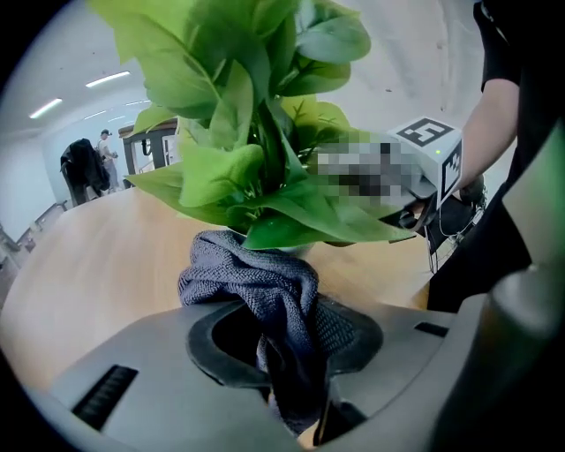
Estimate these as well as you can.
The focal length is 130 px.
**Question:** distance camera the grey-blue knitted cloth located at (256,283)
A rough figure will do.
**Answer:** 9 centimetres

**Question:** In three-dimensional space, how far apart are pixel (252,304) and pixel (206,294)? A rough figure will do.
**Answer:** 4 centimetres

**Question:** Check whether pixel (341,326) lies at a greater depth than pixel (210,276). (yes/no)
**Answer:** no

